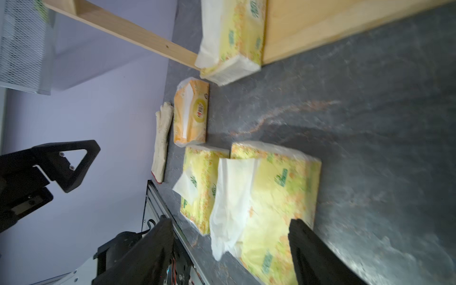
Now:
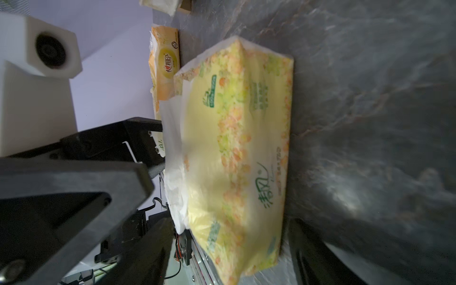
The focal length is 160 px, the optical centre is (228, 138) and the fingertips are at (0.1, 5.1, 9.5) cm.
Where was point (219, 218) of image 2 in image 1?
[272, 252]
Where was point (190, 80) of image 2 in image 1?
[257, 158]
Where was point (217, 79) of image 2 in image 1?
[288, 172]
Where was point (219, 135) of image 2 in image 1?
[285, 203]
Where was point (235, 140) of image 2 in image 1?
[297, 209]
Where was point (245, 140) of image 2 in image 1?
[303, 209]
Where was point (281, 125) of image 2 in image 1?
[312, 197]
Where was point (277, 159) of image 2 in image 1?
[311, 217]
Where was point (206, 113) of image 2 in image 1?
[276, 187]
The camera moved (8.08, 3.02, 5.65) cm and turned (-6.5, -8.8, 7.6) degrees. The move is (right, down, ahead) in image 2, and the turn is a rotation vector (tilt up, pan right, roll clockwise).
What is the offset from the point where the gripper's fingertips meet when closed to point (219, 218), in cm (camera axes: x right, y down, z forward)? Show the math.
Match in image 1: (272, 252)
Lens distortion: small
Corrected for the turn = (272, 252) rotated by (6.5, 8.8, -7.6) degrees = (309, 224)
Disparity in x = 309 − 219 = 90 px
Pixels from centre = 309 − 228 = 81 px
Depth = (focal length × move right − pixels from centre × move ahead) / disparity = (160 × 8.08 − 81 × 5.65) / 90 = (1292.8 − 457.65) / 90 = 835.15 / 90 = 9.3 cm
Right of the camera ≈ -0.5 cm
Down from the camera ≈ 4.3 cm
Offset = (right, down, depth) − fingertips = (-0.5, 4.3, 9.3) − (0.1, 5.1, 9.5) = (-0.6, -0.8, -0.2) cm
Is that point where the fingertips would close? yes
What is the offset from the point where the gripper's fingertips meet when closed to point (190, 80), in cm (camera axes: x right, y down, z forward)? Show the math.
Match in image 1: (257, 158)
Lens distortion: small
Corrected for the turn = (257, 158) rotated by (6.5, 8.8, -7.6) degrees = (284, 134)
Disparity in x = 284 − 190 = 94 px
Pixels from centre = 284 − 228 = 56 px
Depth = (focal length × move right − pixels from centre × move ahead) / disparity = (160 × 8.08 − 56 × 5.65) / 94 = (1292.8 − 316.4) / 94 = 976.4 / 94 = 10.4 cm
Right of the camera ≈ -2.5 cm
Down from the camera ≈ -3.5 cm
Offset = (right, down, depth) − fingertips = (-2.5, -3.5, 10.4) − (0.1, 5.1, 9.5) = (-2.6, -8.6, 0.9) cm
Is that point where the fingertips would close? no
